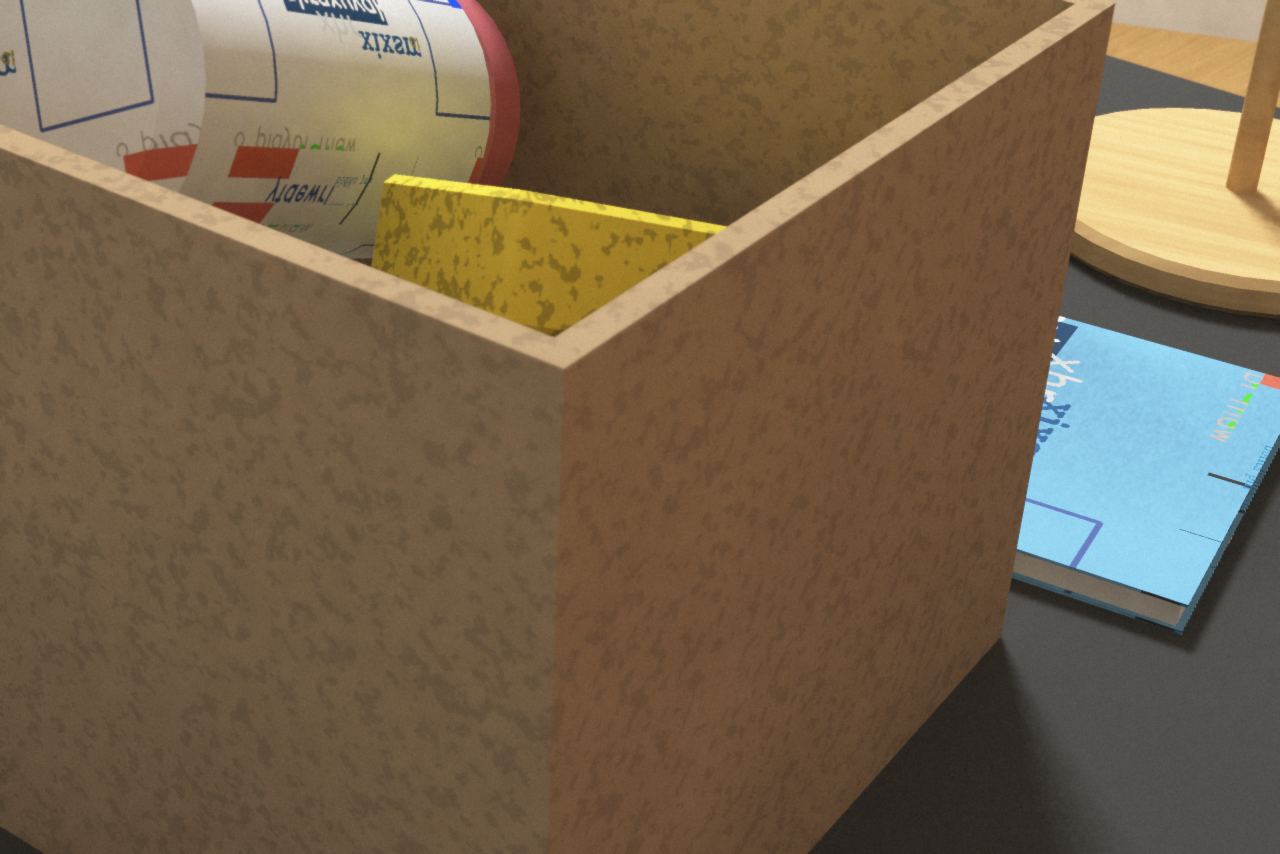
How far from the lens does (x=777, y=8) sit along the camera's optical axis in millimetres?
472

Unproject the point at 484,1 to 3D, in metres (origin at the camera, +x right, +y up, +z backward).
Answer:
(-0.040, 0.110, -0.521)

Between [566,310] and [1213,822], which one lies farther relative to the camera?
[1213,822]

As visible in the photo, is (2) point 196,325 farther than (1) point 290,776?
No

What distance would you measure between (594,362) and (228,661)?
0.112 metres

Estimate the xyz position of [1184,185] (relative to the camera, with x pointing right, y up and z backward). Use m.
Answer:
(0.197, 0.088, -0.732)

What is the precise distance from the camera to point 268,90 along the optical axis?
40.4 cm

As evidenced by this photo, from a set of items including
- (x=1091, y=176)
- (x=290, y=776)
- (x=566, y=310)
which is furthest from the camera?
(x=1091, y=176)

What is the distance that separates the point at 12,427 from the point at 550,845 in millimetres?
129

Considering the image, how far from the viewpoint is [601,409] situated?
11.82 inches

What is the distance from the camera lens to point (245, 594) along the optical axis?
13.94 inches

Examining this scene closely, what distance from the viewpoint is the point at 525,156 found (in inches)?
21.07

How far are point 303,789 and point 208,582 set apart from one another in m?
0.043

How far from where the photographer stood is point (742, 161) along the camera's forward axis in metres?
0.496

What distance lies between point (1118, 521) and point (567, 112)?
0.186 meters

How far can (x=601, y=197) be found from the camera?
526 millimetres

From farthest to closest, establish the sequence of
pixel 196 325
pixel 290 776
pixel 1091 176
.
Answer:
pixel 1091 176 > pixel 290 776 > pixel 196 325

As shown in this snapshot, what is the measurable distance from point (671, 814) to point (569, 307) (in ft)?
0.329

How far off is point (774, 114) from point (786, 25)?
0.89 inches

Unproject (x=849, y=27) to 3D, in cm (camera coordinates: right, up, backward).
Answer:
(4.8, 9.2, -46.3)

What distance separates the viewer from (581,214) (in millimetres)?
396

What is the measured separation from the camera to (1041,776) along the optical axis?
0.474 meters
